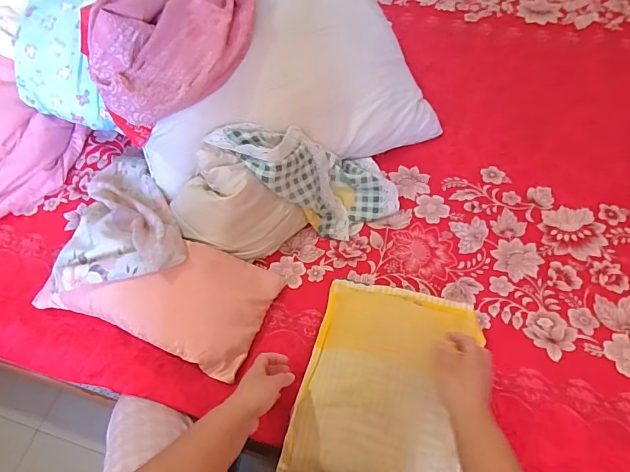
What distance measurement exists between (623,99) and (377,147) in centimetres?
60.7

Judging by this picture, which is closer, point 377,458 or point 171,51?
point 377,458

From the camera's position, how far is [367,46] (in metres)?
0.887

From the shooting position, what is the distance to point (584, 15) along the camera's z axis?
1212mm

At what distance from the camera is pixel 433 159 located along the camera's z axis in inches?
36.56

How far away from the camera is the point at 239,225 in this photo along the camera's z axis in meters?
0.725

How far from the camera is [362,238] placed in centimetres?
82.1

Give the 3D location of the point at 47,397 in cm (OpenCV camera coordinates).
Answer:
(-72.8, 44.2, 103.8)

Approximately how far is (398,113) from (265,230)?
1.267ft

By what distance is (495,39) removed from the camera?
1.150 metres

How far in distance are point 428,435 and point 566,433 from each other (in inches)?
8.59

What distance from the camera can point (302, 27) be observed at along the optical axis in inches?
32.63

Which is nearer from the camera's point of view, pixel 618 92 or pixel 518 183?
pixel 518 183

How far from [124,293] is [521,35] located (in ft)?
3.897

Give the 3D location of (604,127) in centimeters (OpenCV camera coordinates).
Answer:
(63.9, -23.7, 96.6)

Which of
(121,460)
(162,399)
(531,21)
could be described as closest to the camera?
(121,460)

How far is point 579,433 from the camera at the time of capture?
2.003 feet

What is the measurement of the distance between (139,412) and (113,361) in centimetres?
10.2

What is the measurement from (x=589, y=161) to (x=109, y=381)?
1.035m

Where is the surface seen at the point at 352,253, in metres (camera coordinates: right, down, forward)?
(0.072, 0.036, 0.802)

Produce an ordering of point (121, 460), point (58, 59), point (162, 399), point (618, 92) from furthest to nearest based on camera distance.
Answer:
point (618, 92) > point (58, 59) > point (162, 399) > point (121, 460)

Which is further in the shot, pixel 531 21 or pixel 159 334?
pixel 531 21

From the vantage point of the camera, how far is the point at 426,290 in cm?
75.6
